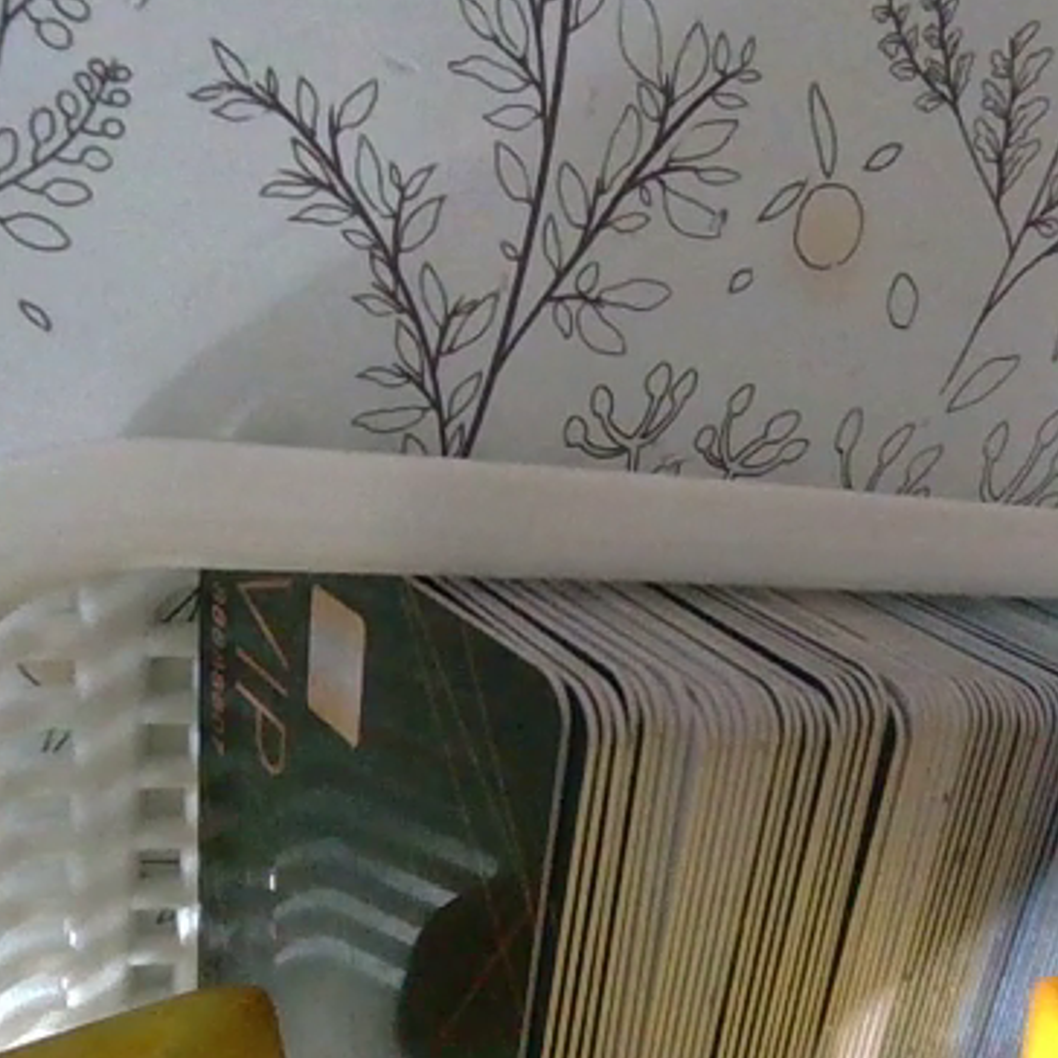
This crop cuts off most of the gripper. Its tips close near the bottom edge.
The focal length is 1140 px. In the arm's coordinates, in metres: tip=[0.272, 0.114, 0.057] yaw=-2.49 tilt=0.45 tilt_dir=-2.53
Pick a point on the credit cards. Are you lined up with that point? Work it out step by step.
Credit cards: at (867, 867)
Spot straight below the gripper: (656, 1036)
Gap right in the picture ≈ 0.012 m
Gap up in the picture ≈ 0.021 m
Picture right, in the arm's axes = (cos(yaw), sin(yaw)) = (cos(-2.49), sin(-2.49)) = (-0.795, -0.606)
Picture up, in the arm's axes = (-sin(yaw), cos(yaw)) = (0.606, -0.795)
Move = gap right × picture right + gap up × picture up = 0.012 × (-0.795, -0.606) + 0.021 × (0.606, -0.795) = (0.003, -0.024) m
Target = tip + move = (0.272, 0.114) + (0.003, -0.024) = (0.275, 0.090) m
Length of the move = √(0.003² + (-0.024)²) = 0.024 m
Lined up (within 0.02 m)? 0.024 ≥ 0.02, so no
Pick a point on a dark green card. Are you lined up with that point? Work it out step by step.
Dark green card: at (402, 841)
Spot straight below the gripper: (656, 1036)
Gap right in the picture ≈ -0.017 m
Gap up in the picture ≈ 0.022 m
Picture right, in the arm's axes = (cos(yaw), sin(yaw)) = (cos(-2.49), sin(-2.49)) = (-0.795, -0.606)
Picture up, in the arm's axes = (-sin(yaw), cos(yaw)) = (0.606, -0.795)
Move = gap right × picture right + gap up × picture up = -0.017 × (-0.795, -0.606) + 0.022 × (0.606, -0.795) = (0.027, -0.007) m
Target = tip + move = (0.272, 0.114) + (0.027, -0.007) = (0.299, 0.107) m
Length of the move = √(0.027² + (-0.007)²) = 0.028 m
Lined up (within 0.02 m)? 0.028 ≥ 0.02, so no
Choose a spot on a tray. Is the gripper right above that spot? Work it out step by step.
Tray: at (579, 504)
Spot straight below the gripper: (656, 1036)
Gap right in the picture ≈ -0.002 m
Gap up in the picture ≈ 0.045 m
Picture right, in the arm's axes = (cos(yaw), sin(yaw)) = (cos(-2.49), sin(-2.49)) = (-0.795, -0.606)
Picture up, in the arm's axes = (-sin(yaw), cos(yaw)) = (0.606, -0.795)
Move = gap right × picture right + gap up × picture up = -0.002 × (-0.795, -0.606) + 0.045 × (0.606, -0.795) = (0.029, -0.035) m
Target = tip + move = (0.272, 0.114) + (0.029, -0.035) = (0.301, 0.079) m
Length of the move = √(0.029² + (-0.035)²) = 0.045 m
Lined up (within 0.02 m)? 0.045 ≥ 0.02, so no
